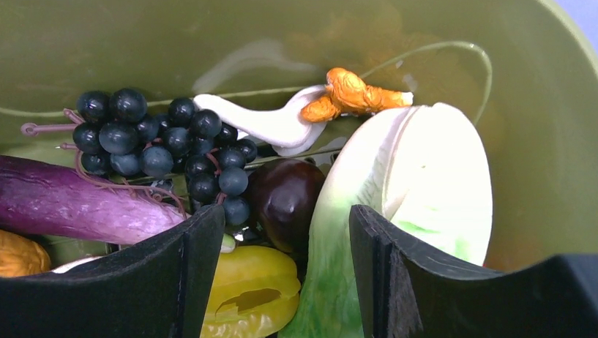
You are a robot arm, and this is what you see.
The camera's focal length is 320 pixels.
Operator: Find the depth of the point at x=61, y=162.
Robot: The camera is 19.9 cm from the point at x=61, y=162.
Operator: Find the depth of the point at x=148, y=287.
Robot: The camera is 7.3 cm from the point at x=148, y=287.
Operator: Find the depth of the point at x=372, y=71.
Robot: The camera is 22.4 cm from the point at x=372, y=71.
Operator: Find the depth of the point at x=58, y=187.
Robot: The camera is 17.9 cm from the point at x=58, y=187.
Operator: Find the depth of the point at x=327, y=200.
Robot: The camera is 17.8 cm from the point at x=327, y=200.
Operator: Find the depth of the point at x=329, y=254.
Robot: The camera is 17.0 cm from the point at x=329, y=254.
